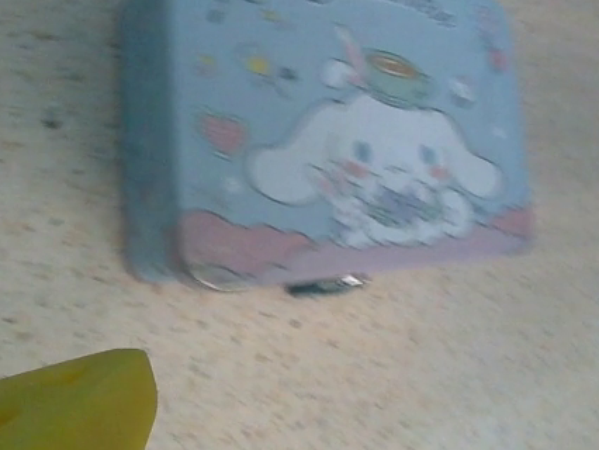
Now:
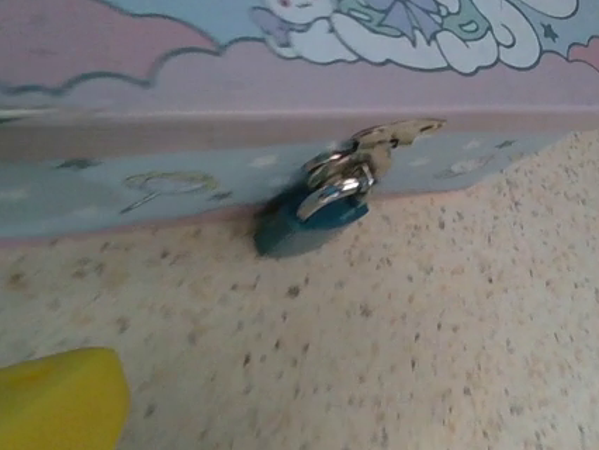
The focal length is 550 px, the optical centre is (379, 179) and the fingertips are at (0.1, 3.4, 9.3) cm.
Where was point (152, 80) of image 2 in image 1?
[288, 266]
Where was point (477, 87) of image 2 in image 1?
[429, 253]
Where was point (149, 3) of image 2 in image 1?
[288, 224]
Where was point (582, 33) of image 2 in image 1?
[499, 207]
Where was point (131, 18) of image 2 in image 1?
[281, 234]
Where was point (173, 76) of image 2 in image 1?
[295, 262]
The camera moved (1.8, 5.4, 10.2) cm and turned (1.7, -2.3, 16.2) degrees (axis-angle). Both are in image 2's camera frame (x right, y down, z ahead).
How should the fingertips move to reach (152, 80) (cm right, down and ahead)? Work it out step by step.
Match in image 1: (288, 266)
Lens distortion: small
Corrected for the turn = (288, 266) rotated by (-1.7, 2.3, -16.2) degrees = (340, 301)
Parallax in y = 301 - 80 = 221 px
Pixels from centre = 301 - 179 = 122 px
Depth = (focal length * move down - pixels from centre * move ahead) / parallax = (550 * 5.4 - 122 * 10.2) / 221 = (2970 - 1244.4) / 221 = 1725.6 / 221 = 7.8 cm
Right of the camera = (x - centre x) * depth / focal length = (152 - 379) * 7.8 / 550 = -3.2 cm
Down from the camera = (y - centre y) * depth / focal length = (80 - 179) * 7.8 / 550 = -1.4 cm
Offset = (right, down, depth) - fingertips = (-3.2, -1.4, 7.8) - (0.1, 3.4, 9.3) = (-3.3, -4.8, -1.5) cm
If I closed now, would that point be between the fingertips? no
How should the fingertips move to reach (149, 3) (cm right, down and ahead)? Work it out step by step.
Match in image 1: (288, 224)
Lens distortion: small
Corrected for the turn = (288, 224) rotated by (-1.7, 2.3, -16.2) degrees = (328, 260)
Parallax in y = 260 - 3 = 257 px
Pixels from centre = 260 - 179 = 81 px
Depth = (focal length * move down - pixels from centre * move ahead) / parallax = (550 * 5.4 - 81 * 10.2) / 257 = (2970 - 826.2) / 257 = 2143.8 / 257 = 8.3 cm
Right of the camera = (x - centre x) * depth / focal length = (149 - 379) * 8.3 / 550 = -3.5 cm
Down from the camera = (y - centre y) * depth / focal length = (3 - 179) * 8.3 / 550 = -2.7 cm
Offset = (right, down, depth) - fingertips = (-3.5, -2.7, 8.3) - (0.1, 3.4, 9.3) = (-3.6, -6.1, -1.0) cm
If I closed now, would that point be between the fingertips? no
